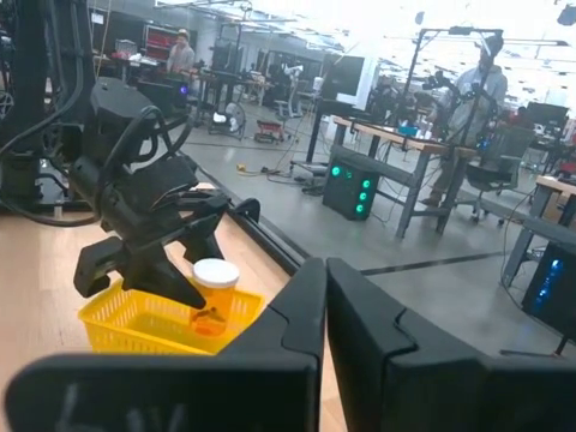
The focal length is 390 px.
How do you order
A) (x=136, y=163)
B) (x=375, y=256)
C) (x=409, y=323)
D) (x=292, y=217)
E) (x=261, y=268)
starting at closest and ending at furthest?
(x=409, y=323) → (x=136, y=163) → (x=261, y=268) → (x=375, y=256) → (x=292, y=217)

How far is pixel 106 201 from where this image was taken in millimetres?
382

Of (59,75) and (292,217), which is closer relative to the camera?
(59,75)

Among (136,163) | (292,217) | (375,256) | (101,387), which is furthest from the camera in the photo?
(292,217)

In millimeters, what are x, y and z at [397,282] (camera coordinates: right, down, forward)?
(766, 466, 2720)

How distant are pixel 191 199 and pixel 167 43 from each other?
4560mm

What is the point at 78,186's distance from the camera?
401 mm

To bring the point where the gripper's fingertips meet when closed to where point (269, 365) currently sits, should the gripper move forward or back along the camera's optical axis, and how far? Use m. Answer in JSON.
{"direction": "back", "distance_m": 0.075}

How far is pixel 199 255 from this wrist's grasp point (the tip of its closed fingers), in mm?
335

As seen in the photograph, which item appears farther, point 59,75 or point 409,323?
point 59,75

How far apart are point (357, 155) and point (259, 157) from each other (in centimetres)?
124.2

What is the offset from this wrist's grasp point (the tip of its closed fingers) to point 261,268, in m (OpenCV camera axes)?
(-0.053, 0.065, 0.511)

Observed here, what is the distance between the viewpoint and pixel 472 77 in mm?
3413

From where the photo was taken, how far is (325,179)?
400.8 centimetres

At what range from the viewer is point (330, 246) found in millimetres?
3034

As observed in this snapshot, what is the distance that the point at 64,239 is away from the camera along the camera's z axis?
0.576 m

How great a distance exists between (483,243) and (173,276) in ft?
13.184

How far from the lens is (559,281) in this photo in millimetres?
2475

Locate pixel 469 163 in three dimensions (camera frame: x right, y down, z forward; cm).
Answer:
(176.6, -50.8, 377.2)

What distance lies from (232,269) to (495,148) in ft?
12.530

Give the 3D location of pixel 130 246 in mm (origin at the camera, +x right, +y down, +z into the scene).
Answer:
(-145, 28, 352)

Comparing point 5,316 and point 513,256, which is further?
point 513,256

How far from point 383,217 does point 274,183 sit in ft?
4.011

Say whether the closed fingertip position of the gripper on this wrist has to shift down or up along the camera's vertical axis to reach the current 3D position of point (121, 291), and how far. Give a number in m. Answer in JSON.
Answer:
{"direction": "down", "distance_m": 0.061}

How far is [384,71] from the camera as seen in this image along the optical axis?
369.5cm

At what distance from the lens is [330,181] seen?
3902mm

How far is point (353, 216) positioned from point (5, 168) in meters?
3.273
